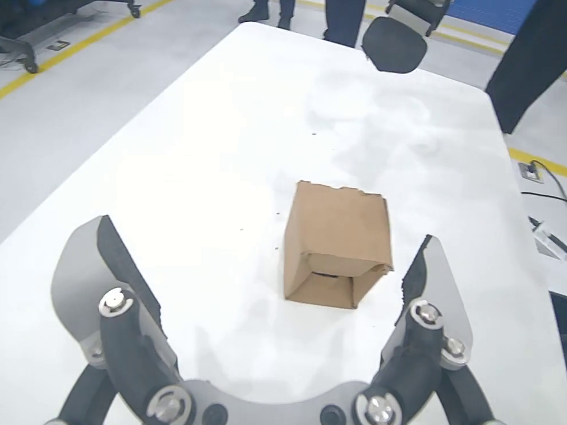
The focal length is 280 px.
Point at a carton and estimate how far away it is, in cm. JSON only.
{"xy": [336, 243], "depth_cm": 20.9}
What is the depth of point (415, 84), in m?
0.57
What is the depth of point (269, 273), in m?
0.28
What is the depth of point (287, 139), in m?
0.41
